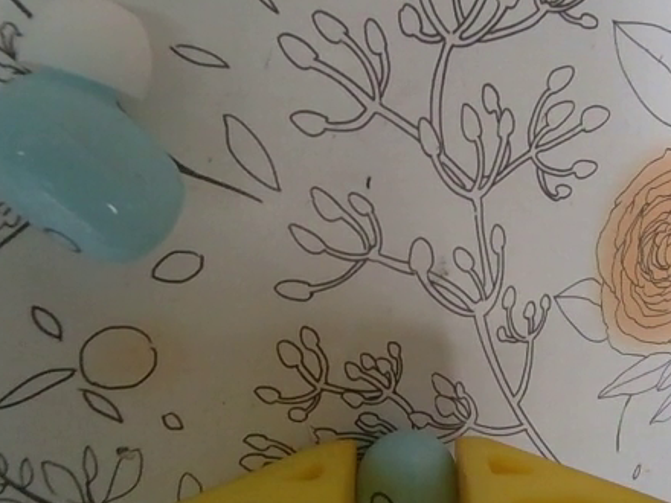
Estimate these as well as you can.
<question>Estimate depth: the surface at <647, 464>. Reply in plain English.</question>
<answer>The estimated depth of the surface at <647, 464> from the camera is 118 millimeters.</answer>
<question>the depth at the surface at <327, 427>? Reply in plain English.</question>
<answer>Along the camera's viewing axis, the surface at <327, 427> is 91 millimeters out.</answer>
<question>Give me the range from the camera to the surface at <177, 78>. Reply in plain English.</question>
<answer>In this image, the depth of the surface at <177, 78> is roughly 73 millimeters.</answer>
